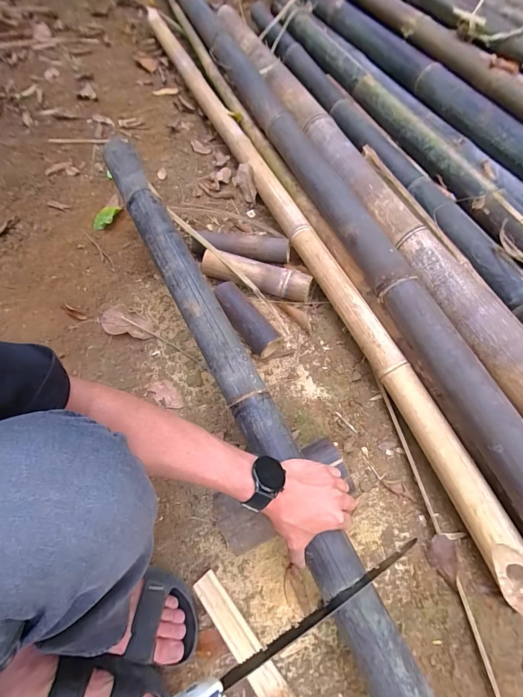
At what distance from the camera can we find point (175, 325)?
2.457 ft

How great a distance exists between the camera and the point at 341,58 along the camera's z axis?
110.2 centimetres

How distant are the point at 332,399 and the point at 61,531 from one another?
54.2 centimetres

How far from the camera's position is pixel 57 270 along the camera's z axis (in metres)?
0.814

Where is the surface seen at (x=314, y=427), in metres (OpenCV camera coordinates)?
(0.100, 0.150, 0.636)

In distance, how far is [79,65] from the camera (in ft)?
4.526

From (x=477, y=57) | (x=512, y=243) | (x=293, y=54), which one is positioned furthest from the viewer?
(x=293, y=54)

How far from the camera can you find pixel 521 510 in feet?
1.555

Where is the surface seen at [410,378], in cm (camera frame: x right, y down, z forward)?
(26.5, 5.4, 60.0)

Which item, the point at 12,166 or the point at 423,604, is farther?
the point at 12,166

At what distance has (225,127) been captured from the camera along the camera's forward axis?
101.1 centimetres

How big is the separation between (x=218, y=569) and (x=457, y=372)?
0.498 metres

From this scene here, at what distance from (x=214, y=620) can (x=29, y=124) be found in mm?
1474

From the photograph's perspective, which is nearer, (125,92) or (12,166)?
(12,166)

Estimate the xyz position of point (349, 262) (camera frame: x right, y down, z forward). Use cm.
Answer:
(18.9, -18.5, 72.7)

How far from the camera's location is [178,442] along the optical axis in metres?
0.368

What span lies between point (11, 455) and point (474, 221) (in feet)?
3.190

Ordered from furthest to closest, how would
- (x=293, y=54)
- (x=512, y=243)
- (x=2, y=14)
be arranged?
1. (x=2, y=14)
2. (x=293, y=54)
3. (x=512, y=243)

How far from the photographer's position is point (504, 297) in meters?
0.704

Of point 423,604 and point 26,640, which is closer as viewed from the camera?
point 26,640

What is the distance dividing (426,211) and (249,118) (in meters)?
0.594

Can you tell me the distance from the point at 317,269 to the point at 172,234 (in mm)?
315

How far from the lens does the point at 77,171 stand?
1.005 metres
